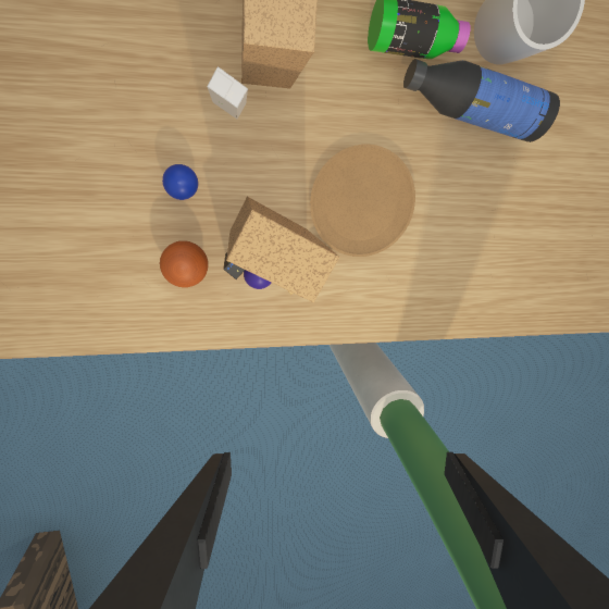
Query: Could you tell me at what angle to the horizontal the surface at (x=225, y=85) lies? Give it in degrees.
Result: roughly 0°
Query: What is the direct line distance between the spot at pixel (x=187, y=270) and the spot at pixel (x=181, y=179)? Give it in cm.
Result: roughly 10.0 cm
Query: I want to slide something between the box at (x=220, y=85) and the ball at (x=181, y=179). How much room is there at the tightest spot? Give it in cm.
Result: roughly 7.6 cm
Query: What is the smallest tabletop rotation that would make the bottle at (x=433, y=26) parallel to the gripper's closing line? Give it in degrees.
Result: roughly 4°
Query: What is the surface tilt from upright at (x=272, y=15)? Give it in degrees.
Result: roughly 90°
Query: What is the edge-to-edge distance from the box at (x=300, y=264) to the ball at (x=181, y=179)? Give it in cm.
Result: roughly 5.5 cm
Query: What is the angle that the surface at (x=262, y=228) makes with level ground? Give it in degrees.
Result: roughly 0°
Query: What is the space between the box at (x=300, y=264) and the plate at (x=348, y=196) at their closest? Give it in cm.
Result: roughly 1.0 cm
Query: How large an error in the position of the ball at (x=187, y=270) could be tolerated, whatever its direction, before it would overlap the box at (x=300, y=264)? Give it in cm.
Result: roughly 3.8 cm
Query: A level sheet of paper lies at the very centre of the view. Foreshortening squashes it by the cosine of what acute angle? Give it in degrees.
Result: roughly 21°
